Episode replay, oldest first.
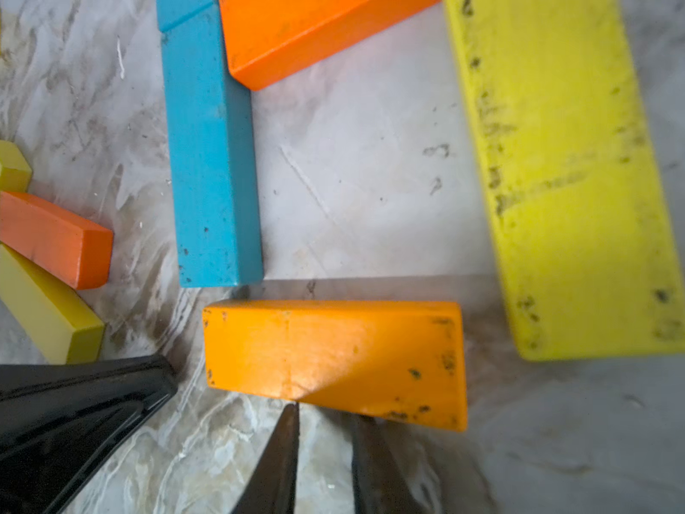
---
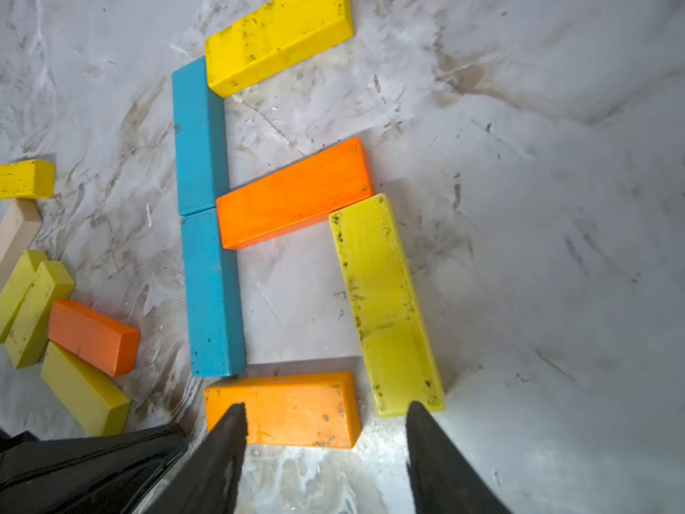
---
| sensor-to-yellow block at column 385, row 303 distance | 5.0 in |
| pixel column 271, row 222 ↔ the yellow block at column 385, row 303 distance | 2.8 in |
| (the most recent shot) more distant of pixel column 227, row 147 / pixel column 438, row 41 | Pixel column 227, row 147 |
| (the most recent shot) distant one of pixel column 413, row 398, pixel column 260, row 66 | Pixel column 260, row 66 |
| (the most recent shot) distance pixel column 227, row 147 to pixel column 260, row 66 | 1.9 in |
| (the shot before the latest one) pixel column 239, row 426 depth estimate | 4.6 in |
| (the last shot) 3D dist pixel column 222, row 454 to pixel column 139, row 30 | 11.3 in |
